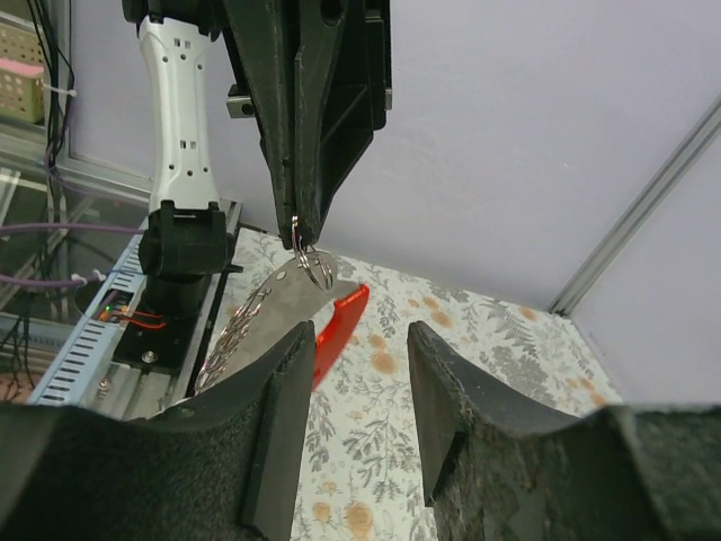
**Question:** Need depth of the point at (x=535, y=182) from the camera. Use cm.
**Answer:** 81.7 centimeters

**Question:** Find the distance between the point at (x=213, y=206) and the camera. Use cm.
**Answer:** 47.4 centimeters

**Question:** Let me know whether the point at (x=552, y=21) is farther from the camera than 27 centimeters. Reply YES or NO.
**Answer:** YES

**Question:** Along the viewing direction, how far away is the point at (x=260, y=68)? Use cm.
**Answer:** 15.4 centimeters

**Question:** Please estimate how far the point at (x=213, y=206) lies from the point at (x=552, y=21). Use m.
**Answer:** 0.577 meters

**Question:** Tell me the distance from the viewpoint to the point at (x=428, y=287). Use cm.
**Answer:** 81.9 centimeters

